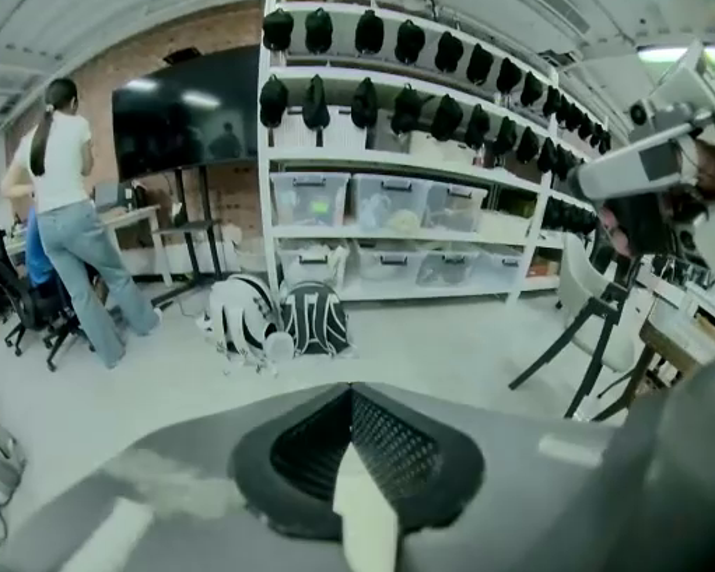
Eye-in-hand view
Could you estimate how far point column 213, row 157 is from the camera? Around 0.962 meters
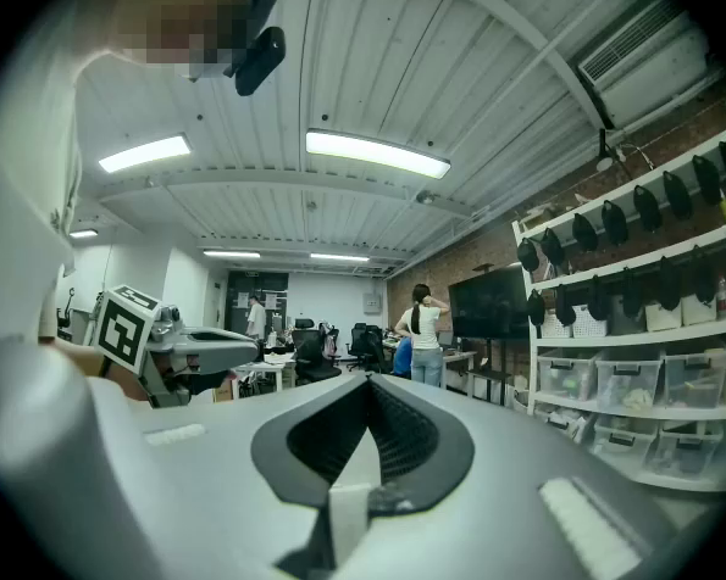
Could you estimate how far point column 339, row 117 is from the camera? Around 1.168 meters
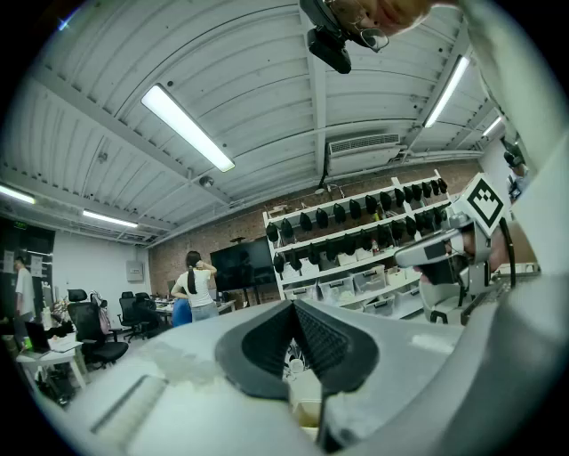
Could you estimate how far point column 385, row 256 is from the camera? Around 1.397 meters
